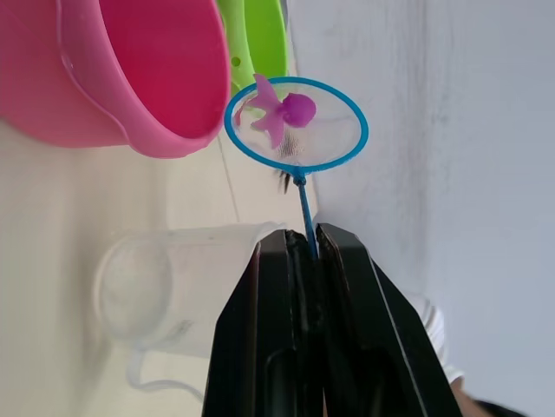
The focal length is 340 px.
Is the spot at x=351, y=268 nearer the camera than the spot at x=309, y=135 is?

Yes.

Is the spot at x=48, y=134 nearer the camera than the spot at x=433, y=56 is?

Yes.

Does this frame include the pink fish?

Yes.

